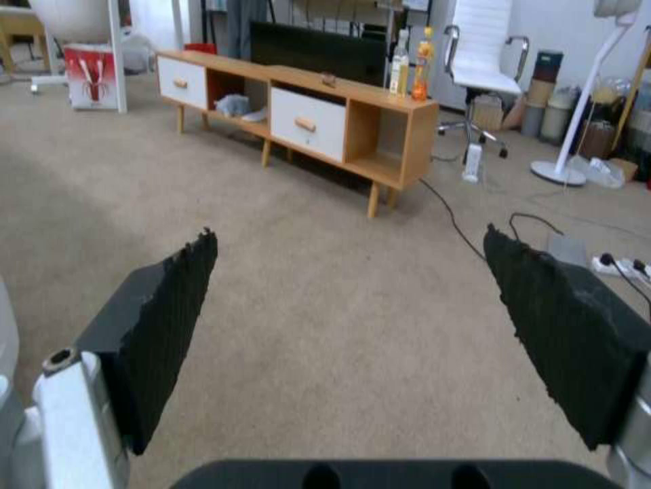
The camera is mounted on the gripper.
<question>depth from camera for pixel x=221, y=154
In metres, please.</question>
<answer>1.938 m, roughly.</answer>
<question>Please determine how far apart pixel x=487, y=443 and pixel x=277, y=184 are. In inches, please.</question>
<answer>49.0 in or so.</answer>
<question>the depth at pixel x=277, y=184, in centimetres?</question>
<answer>The depth is 165.7 cm.</answer>
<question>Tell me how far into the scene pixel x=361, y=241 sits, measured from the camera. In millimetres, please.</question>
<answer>Somewhere near 1302 mm.</answer>
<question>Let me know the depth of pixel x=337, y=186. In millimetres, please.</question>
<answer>Maybe 1711 mm.</answer>
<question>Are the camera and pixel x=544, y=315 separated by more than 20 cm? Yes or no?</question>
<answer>No.</answer>
